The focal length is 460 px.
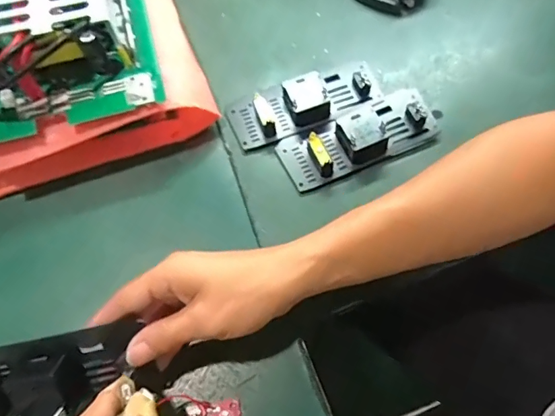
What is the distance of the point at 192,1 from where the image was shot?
48.8cm

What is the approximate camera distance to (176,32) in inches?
16.53

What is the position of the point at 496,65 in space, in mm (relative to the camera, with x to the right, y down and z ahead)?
(217, -141, 445)

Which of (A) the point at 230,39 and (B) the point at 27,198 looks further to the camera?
(A) the point at 230,39

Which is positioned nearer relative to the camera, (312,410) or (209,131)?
(312,410)

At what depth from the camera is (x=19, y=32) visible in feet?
1.115

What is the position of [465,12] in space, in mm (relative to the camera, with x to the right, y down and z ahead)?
(196, -204, 468)

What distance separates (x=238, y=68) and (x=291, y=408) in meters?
0.312

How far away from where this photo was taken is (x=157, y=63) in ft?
1.284

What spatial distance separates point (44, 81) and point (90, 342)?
0.713 feet

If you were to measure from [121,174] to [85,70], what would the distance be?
9.3 centimetres

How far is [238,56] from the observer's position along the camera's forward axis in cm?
46.2

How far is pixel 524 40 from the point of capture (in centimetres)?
45.3

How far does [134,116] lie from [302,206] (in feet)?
0.516

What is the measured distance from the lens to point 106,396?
10.82 inches

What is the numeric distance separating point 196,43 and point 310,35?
116 mm

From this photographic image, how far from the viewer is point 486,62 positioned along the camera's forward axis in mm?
450

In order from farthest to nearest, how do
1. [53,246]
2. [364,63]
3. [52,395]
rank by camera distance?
[364,63]
[53,246]
[52,395]

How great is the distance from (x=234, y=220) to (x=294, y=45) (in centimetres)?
19.6

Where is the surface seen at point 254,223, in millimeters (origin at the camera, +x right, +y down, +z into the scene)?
(-19, 13, 396)

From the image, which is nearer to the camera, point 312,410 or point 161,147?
point 312,410

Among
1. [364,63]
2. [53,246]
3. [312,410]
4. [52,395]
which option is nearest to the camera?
[52,395]

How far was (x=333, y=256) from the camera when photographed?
30.4 centimetres
